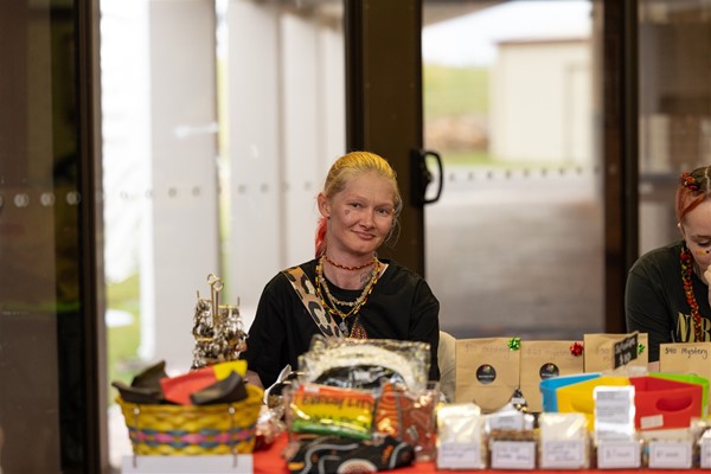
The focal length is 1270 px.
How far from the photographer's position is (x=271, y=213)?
5.04 metres

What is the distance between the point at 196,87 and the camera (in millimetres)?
4883

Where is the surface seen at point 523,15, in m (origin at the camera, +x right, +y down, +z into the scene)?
(0.90, -1.19, 6.87)

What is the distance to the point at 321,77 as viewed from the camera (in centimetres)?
508

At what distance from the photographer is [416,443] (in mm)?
2344

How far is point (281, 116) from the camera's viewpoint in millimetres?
5051

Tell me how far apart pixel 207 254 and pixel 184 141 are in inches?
17.4

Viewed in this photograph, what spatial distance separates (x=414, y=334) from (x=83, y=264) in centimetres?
195

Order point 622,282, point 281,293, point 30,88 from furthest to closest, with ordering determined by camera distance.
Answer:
point 622,282 → point 30,88 → point 281,293

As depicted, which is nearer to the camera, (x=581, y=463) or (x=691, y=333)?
(x=581, y=463)

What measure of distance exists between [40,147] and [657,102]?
105 inches

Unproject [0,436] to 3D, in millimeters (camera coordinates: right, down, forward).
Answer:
(-1229, 691, 4414)

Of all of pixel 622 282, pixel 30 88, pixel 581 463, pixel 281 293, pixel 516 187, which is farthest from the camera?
pixel 516 187

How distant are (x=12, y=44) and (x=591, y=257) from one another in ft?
14.1

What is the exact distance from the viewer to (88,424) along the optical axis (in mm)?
4672

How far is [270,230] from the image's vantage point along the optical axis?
505cm

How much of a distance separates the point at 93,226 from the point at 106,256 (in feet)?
0.43

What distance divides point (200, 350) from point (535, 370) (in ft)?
2.27

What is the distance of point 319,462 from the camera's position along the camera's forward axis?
7.30ft

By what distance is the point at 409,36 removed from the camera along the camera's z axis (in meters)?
5.07

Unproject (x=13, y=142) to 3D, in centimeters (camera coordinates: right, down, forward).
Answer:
(-117, -32, 437)

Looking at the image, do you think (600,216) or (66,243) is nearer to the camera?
(66,243)

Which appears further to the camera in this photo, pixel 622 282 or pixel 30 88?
pixel 622 282
